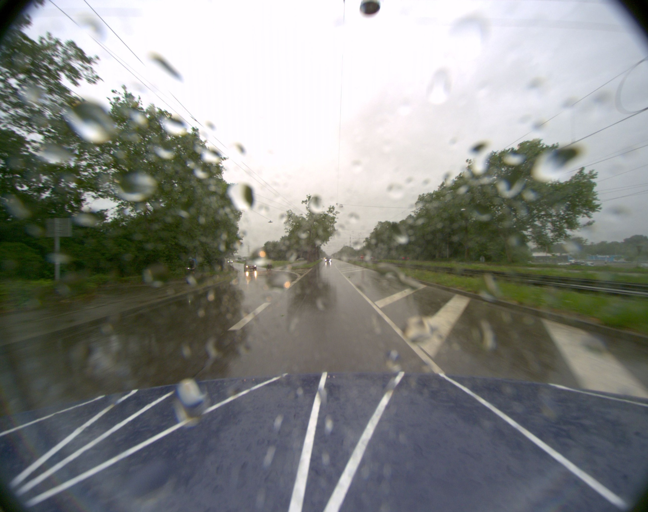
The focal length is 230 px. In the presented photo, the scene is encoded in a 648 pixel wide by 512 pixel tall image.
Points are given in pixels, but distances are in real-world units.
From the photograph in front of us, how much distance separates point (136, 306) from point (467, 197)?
4241 cm

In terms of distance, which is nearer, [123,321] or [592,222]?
[123,321]

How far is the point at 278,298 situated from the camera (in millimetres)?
9455

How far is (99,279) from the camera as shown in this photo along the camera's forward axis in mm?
14623

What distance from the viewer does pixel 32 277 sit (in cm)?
1275

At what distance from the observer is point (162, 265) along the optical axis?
20271mm

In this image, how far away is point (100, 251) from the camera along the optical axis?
16405 millimetres

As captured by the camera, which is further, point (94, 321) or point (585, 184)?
point (585, 184)

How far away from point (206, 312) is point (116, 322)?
91.2 inches

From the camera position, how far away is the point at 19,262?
1195cm

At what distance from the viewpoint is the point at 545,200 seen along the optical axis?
3590 centimetres

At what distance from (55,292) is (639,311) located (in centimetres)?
1711

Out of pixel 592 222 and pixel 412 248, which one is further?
pixel 412 248

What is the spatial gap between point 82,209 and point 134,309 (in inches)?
807

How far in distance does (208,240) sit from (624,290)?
31578mm

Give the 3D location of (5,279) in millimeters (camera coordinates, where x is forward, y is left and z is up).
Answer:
(12232, 17174, -1137)

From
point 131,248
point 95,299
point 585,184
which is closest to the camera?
point 95,299

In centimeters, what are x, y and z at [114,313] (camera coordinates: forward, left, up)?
(714, 662, -171)

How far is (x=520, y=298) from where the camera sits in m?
6.37

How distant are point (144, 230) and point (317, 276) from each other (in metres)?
16.1

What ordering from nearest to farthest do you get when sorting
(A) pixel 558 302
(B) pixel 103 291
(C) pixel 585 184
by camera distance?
1. (A) pixel 558 302
2. (B) pixel 103 291
3. (C) pixel 585 184

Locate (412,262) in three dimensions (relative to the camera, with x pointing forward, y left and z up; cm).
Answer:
(3535, -1357, -68)

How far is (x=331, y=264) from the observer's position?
72.6m
